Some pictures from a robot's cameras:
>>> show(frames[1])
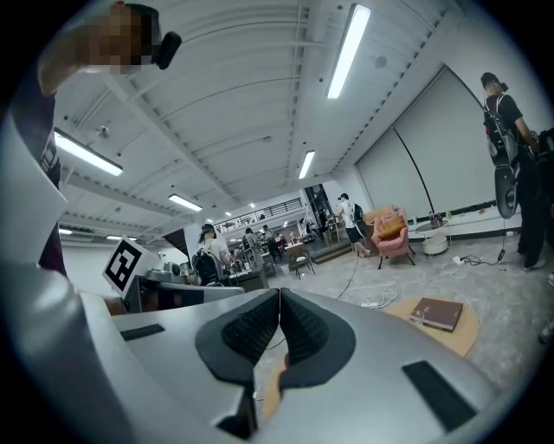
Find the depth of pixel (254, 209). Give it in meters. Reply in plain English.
About 4.85m from the camera.
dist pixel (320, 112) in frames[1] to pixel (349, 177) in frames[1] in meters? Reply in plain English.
It comes to 2.84m.
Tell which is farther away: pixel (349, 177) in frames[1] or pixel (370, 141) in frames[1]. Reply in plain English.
Probably pixel (349, 177) in frames[1].
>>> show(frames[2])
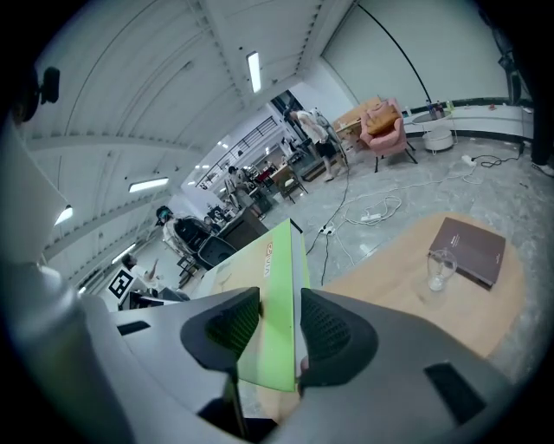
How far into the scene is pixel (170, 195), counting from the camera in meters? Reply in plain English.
It's roughly 3.72m from the lens.
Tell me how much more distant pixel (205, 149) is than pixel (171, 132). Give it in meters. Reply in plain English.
It's 1.58m farther away.
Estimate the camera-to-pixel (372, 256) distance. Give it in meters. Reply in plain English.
About 0.47m.
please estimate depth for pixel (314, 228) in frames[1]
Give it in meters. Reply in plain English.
I'd say 5.06m.
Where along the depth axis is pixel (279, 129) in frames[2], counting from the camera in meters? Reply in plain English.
Depth: 4.18m.
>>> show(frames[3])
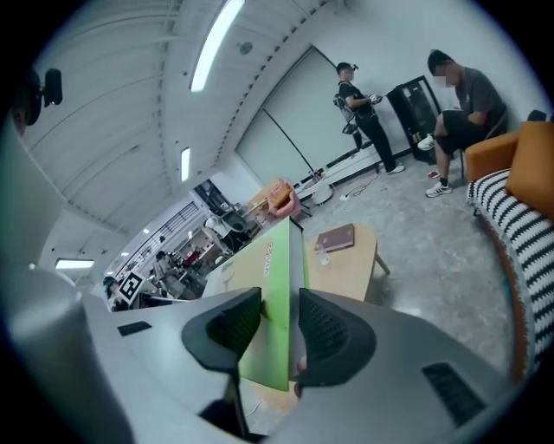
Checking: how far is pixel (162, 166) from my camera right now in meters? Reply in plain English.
Roughly 2.24m.
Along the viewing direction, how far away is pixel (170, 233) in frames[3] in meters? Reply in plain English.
It's about 4.22m away.
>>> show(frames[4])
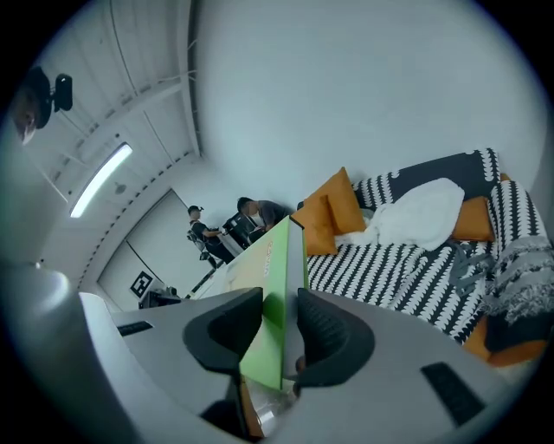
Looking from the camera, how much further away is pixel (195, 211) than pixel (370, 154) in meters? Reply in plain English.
Pixel (195, 211) is farther by 1.64m.
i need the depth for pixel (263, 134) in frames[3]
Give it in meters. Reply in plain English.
I'd estimate 3.20m.
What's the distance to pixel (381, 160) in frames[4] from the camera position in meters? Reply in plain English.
0.58m or so.
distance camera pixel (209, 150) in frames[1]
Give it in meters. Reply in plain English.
About 2.07m from the camera.
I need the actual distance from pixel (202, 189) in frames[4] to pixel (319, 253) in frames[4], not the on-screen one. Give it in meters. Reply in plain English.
Straight line: 3.02m.
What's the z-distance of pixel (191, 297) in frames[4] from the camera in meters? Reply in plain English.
Approximately 2.58m.
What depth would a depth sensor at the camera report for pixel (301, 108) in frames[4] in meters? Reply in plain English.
Pixel (301, 108) in frames[4] sits about 0.68m away.
